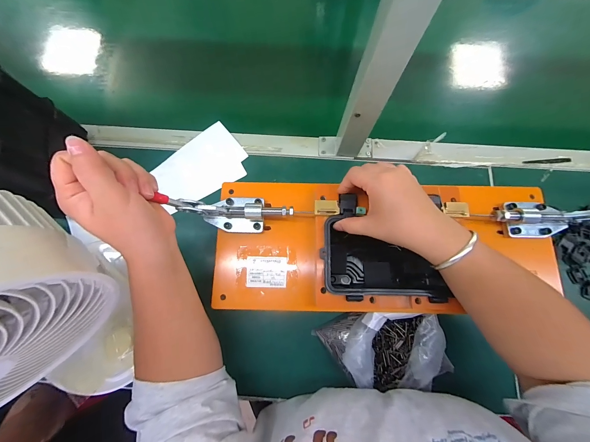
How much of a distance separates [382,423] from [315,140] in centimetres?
42.0

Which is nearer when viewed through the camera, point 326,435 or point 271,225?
point 326,435

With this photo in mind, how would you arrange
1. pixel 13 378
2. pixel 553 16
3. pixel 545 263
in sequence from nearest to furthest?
pixel 13 378 → pixel 545 263 → pixel 553 16

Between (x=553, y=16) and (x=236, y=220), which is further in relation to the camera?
(x=553, y=16)

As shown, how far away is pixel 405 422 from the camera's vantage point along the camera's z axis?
0.26 metres

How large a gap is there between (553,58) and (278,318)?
5.625 feet

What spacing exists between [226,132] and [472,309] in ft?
1.53

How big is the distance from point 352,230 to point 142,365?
0.921ft

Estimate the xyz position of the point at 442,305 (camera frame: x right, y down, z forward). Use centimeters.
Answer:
(17.9, 10.2, 30.2)

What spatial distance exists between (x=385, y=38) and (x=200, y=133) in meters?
0.35

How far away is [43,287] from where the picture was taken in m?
0.19

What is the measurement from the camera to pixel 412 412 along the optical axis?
0.883 ft

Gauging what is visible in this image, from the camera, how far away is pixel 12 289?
173 millimetres

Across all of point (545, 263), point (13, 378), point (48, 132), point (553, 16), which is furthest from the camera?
point (553, 16)

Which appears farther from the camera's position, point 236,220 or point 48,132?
point 48,132

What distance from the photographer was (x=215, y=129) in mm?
473

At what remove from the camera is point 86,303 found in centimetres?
24.8

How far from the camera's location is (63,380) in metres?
0.33

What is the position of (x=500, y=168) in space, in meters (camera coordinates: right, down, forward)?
(0.382, -0.098, 0.464)

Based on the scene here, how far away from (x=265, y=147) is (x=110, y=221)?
305 millimetres

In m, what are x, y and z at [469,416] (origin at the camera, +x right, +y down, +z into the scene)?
(0.182, 0.204, 0.260)

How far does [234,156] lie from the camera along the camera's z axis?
0.46 metres

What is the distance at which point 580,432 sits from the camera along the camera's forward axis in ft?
0.72
